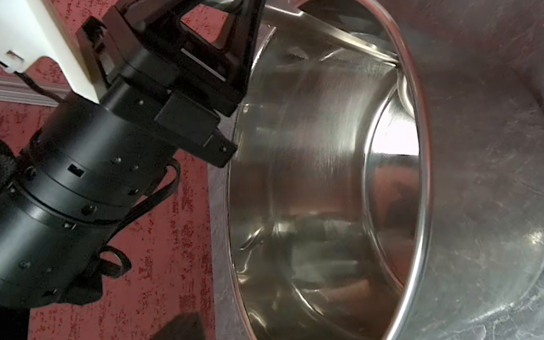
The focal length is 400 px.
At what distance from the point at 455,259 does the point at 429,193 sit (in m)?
0.048

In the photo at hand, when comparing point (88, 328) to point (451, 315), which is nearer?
point (451, 315)

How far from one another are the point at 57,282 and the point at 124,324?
0.685 metres

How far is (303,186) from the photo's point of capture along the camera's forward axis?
43.5 centimetres

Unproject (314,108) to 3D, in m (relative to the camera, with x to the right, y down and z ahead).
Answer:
(0.045, -0.061, 0.418)

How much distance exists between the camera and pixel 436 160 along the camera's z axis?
0.188 meters

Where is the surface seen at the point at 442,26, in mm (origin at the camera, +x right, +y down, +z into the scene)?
(176, -139, 378)

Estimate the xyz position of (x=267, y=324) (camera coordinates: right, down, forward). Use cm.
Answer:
(0.2, 11.4, 35.5)

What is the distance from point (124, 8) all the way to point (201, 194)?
2.702ft

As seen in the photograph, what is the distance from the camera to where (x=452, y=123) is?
20.1 centimetres

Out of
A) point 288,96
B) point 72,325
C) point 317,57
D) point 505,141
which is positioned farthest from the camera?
point 72,325

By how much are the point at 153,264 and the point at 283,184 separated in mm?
577

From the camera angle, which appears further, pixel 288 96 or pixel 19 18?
pixel 288 96

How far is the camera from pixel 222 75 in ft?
0.739

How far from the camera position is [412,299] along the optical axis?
0.194m

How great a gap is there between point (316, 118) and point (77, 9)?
0.557 meters

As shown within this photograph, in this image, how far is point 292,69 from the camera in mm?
387

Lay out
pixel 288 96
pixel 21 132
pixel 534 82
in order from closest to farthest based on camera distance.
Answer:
pixel 534 82, pixel 288 96, pixel 21 132

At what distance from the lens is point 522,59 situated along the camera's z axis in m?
0.296

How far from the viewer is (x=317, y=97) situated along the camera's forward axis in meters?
0.412

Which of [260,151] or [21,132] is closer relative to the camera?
[260,151]

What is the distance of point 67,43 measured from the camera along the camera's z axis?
0.192 m

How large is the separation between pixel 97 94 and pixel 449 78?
177 millimetres
